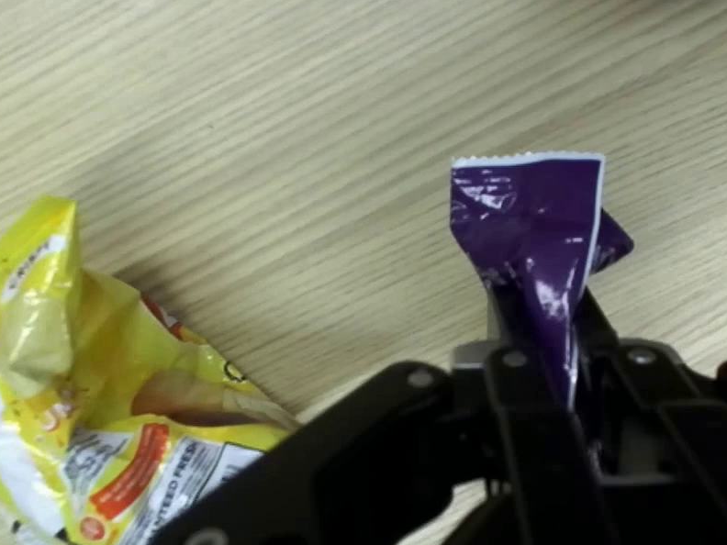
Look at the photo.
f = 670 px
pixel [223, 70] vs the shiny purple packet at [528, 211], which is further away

Farther: pixel [223, 70]

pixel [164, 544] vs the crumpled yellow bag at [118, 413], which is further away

Farther: the crumpled yellow bag at [118, 413]

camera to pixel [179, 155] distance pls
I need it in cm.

The camera is 25.4 cm from pixel [179, 155].

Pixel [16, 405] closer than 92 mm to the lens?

No.

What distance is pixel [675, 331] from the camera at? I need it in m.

I'd estimate 0.244 m.

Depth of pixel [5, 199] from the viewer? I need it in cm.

26.3 cm, roughly.

